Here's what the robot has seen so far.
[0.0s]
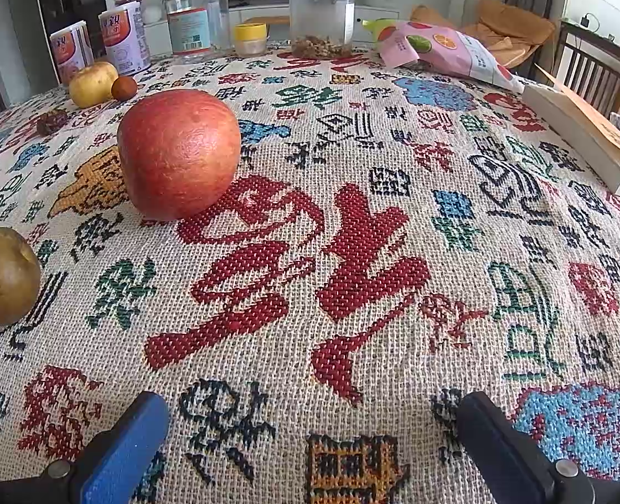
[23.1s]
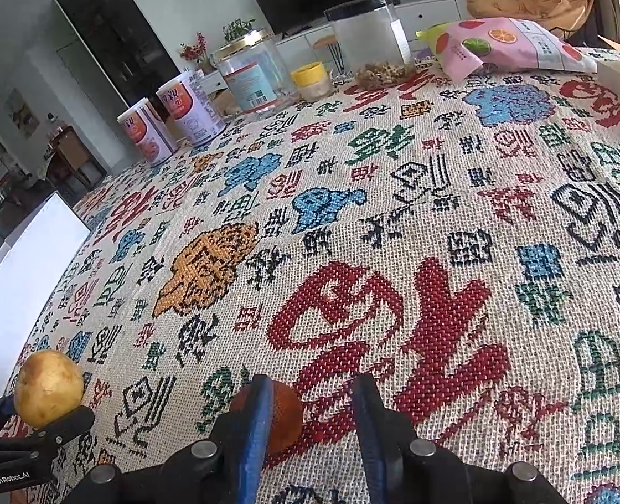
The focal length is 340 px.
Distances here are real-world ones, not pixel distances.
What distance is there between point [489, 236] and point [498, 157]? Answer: Approx. 0.085 meters
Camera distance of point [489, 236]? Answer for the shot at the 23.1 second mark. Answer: Approx. 0.163 meters
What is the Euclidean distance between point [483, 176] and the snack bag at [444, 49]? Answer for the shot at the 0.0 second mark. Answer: Approx. 0.257 meters
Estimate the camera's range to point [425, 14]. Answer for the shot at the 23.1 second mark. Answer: Approx. 1.953 meters
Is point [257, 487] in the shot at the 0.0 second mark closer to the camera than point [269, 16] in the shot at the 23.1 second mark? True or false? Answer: True
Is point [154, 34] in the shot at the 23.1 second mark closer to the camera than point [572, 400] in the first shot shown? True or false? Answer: False
